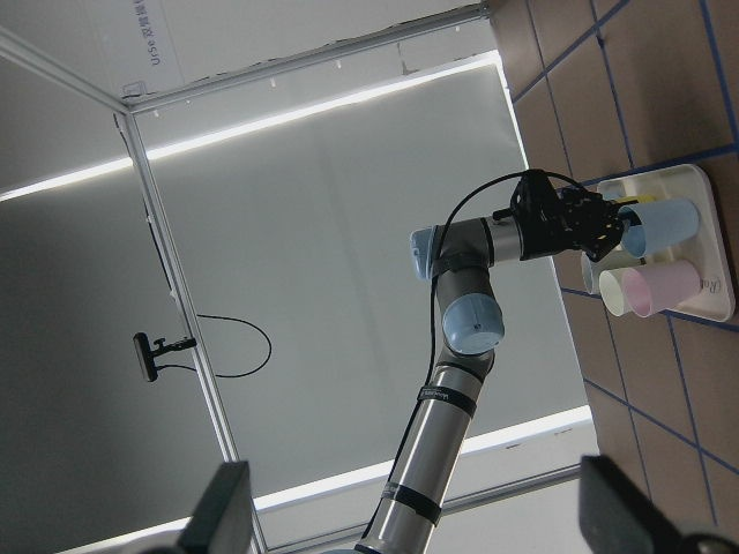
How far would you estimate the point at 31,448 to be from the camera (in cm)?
254.8

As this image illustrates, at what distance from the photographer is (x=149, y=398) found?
8.288 feet

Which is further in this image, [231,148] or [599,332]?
[231,148]

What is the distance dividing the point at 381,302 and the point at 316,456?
81.1cm

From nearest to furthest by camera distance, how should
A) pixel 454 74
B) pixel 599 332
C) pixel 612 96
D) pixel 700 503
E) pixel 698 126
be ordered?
pixel 698 126 → pixel 612 96 → pixel 700 503 → pixel 599 332 → pixel 454 74

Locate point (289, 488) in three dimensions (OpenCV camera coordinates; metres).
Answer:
(-0.422, 1.048, 2.599)

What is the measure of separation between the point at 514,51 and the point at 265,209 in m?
1.581

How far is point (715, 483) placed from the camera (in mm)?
882

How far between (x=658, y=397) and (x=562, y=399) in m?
1.658

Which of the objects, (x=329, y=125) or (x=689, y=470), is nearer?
(x=689, y=470)

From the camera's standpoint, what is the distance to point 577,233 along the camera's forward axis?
2.379 ft

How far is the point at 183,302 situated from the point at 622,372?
1019 mm

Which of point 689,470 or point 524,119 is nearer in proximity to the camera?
point 689,470

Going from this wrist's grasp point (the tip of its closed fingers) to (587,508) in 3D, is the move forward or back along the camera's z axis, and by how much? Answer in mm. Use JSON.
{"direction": "back", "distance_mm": 19}

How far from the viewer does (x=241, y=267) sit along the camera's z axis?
2.549 meters

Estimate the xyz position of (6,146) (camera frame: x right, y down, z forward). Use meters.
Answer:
(-1.715, -0.593, 2.461)

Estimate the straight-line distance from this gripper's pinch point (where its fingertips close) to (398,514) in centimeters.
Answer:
53.2

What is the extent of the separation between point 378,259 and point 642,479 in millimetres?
1578

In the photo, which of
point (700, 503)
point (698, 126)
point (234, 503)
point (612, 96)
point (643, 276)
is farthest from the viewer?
point (700, 503)

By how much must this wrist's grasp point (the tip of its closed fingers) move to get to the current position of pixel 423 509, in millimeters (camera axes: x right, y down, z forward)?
(46, 226, 486)

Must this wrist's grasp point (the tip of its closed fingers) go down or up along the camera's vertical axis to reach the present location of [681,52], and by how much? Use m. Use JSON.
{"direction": "up", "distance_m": 0.339}

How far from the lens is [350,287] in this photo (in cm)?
255.2

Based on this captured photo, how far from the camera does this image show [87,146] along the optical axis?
246.1cm

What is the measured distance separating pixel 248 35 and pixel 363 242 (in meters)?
1.109

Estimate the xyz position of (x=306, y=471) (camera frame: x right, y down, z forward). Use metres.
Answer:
(-0.337, 0.962, 2.594)

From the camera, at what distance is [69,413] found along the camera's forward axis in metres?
2.536

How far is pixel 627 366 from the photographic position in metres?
1.091
